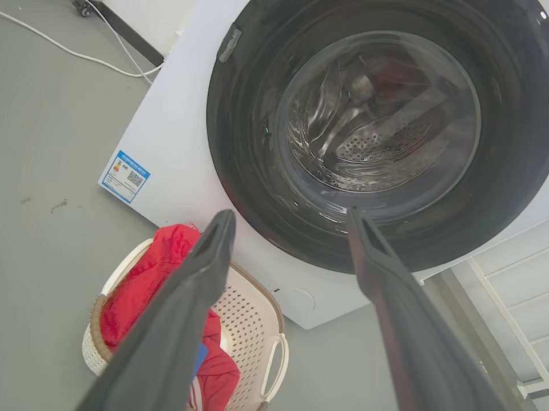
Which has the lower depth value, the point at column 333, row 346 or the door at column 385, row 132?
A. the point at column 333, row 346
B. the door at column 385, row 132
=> B
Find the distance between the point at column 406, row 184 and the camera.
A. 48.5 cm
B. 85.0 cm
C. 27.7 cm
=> A
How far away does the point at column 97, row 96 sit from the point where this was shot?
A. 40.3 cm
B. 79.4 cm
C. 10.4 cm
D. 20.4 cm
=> B
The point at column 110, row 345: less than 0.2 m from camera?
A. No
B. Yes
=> A
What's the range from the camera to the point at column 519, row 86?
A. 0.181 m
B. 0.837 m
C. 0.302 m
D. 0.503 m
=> C
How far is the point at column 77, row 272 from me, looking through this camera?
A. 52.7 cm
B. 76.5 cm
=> A
